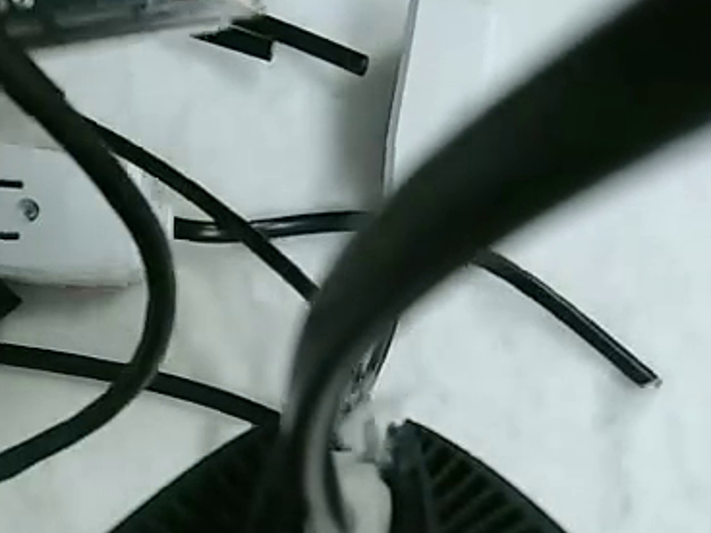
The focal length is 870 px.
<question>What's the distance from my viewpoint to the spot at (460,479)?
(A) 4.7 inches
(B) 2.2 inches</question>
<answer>A</answer>
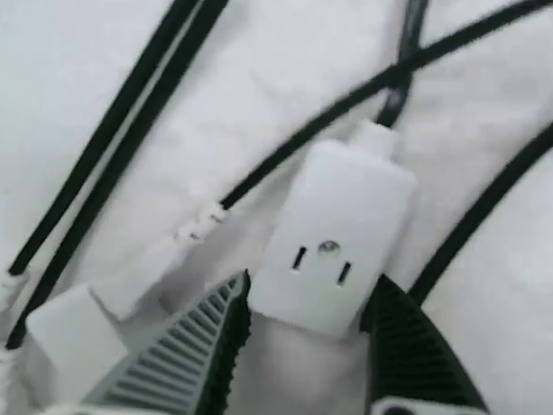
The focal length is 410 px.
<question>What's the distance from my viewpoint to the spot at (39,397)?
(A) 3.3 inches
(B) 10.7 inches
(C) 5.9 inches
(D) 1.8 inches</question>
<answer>C</answer>
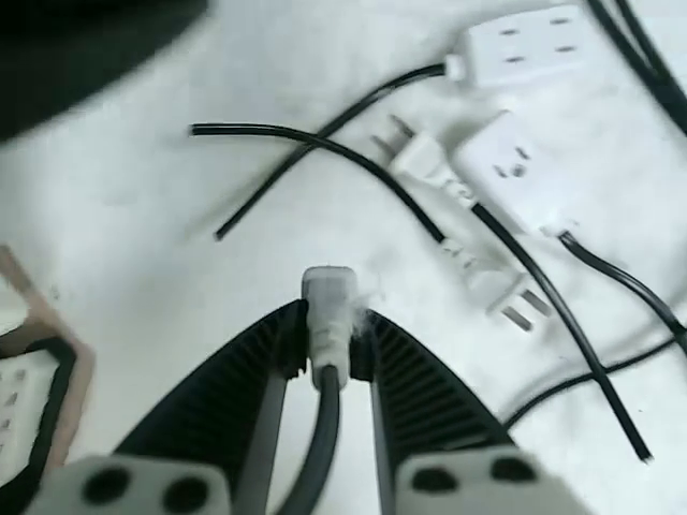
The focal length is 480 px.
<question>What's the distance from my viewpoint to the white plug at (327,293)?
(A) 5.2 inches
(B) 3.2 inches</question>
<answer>A</answer>
